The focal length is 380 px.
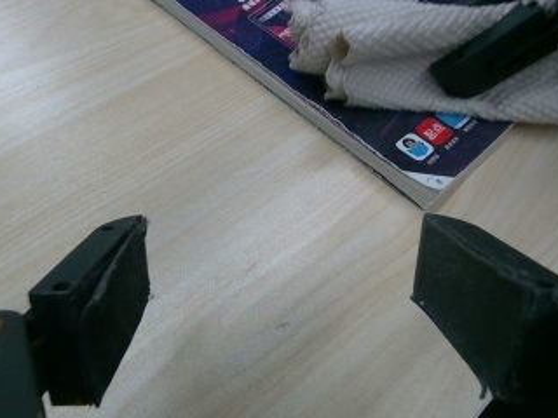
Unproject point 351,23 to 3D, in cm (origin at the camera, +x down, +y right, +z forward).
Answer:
(-7.4, 2.9, 15.3)

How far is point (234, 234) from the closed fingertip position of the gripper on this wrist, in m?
0.04

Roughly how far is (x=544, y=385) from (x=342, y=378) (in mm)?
64

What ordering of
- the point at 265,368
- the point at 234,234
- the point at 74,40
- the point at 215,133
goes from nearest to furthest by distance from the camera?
the point at 265,368
the point at 234,234
the point at 215,133
the point at 74,40

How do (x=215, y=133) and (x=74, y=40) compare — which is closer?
(x=215, y=133)

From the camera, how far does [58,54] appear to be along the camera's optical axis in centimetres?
18.9

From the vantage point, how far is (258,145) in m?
0.17

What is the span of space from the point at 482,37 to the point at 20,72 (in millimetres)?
211

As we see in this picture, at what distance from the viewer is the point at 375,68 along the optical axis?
0.16m

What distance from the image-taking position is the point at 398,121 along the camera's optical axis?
169 mm

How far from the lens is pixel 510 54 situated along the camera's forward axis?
152 mm

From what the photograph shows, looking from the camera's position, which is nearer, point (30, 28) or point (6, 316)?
point (6, 316)

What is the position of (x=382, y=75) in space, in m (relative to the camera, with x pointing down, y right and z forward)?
(-0.056, 0.043, 0.163)

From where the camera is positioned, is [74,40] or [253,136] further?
[74,40]

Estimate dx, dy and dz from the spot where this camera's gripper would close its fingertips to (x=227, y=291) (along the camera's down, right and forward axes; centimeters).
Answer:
(2.2, -2.0, 1.9)

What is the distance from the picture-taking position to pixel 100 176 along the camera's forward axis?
0.501ft

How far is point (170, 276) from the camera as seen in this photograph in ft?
0.44

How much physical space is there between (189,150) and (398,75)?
3.74 inches

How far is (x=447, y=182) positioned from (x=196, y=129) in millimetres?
107

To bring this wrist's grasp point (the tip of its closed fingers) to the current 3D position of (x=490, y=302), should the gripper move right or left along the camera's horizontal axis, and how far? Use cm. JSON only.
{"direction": "right", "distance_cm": 3.8}

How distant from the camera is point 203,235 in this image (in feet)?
0.47

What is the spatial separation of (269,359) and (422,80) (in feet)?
0.43

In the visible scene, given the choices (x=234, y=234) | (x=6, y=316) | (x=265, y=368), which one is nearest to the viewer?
(x=6, y=316)

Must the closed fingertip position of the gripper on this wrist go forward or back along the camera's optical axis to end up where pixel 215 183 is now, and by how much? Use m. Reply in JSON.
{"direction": "forward", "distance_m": 0.041}

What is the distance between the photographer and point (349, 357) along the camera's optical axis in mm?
125

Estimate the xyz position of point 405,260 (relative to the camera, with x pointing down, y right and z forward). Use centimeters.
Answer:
(1.9, 4.7, 14.4)

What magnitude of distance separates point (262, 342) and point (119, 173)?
9.0cm
